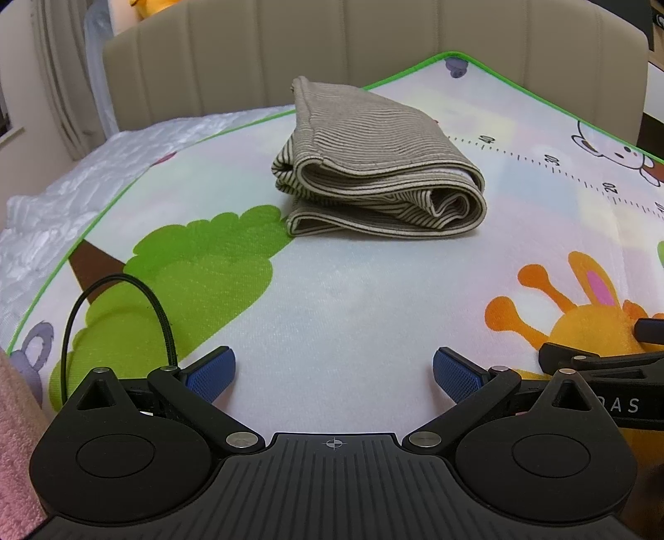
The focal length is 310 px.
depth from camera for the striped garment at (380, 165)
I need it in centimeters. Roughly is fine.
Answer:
roughly 22 cm
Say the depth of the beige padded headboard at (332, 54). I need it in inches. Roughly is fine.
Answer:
roughly 20 in
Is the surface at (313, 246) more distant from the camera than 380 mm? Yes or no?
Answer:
no
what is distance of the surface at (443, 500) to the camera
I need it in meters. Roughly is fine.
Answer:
roughly 0.04 m
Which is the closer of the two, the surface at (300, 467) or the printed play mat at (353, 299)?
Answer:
the surface at (300, 467)
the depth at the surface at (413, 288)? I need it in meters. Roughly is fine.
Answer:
roughly 0.21 m
